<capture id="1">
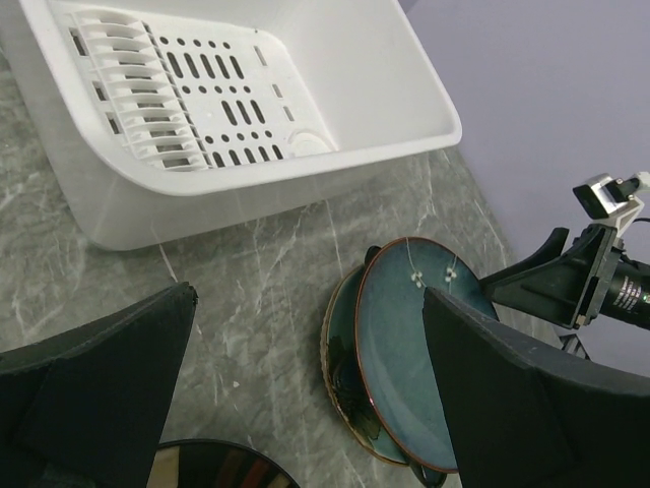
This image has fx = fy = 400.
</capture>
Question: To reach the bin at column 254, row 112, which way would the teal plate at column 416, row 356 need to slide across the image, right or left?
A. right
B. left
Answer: B

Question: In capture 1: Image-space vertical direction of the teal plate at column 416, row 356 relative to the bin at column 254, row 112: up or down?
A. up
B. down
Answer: B

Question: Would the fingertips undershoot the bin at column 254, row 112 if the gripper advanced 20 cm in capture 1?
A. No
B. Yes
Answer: B

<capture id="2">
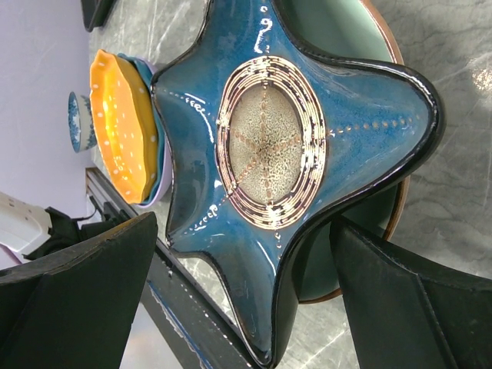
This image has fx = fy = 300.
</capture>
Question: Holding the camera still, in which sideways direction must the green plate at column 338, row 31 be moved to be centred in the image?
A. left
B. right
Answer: A

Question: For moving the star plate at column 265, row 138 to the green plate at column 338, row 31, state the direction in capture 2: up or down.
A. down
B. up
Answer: B

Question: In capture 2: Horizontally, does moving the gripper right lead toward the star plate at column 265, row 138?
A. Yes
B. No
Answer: A

